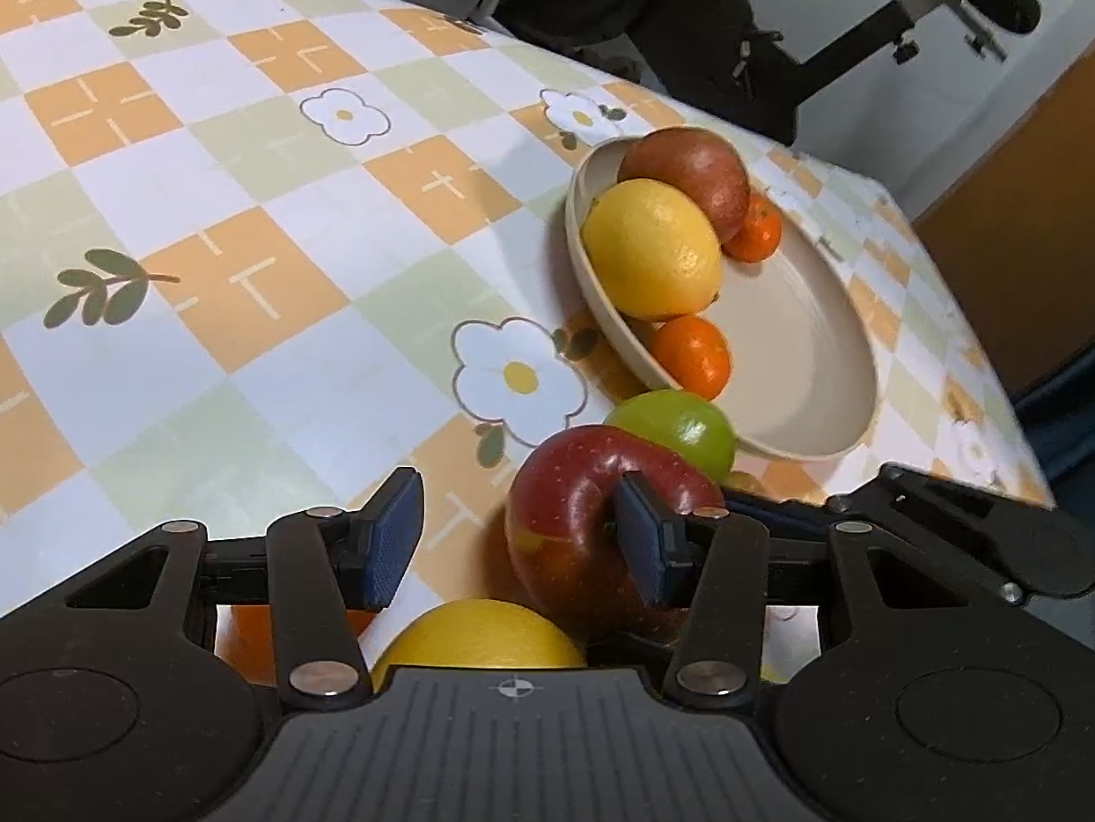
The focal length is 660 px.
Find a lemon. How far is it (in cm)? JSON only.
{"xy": [650, 244], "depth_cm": 25.3}
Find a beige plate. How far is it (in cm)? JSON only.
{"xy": [802, 391], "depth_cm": 32.0}
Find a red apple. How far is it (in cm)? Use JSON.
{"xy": [572, 570], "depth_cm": 14.9}
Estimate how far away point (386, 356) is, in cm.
22.5
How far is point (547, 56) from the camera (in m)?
0.424
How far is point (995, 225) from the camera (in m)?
0.733
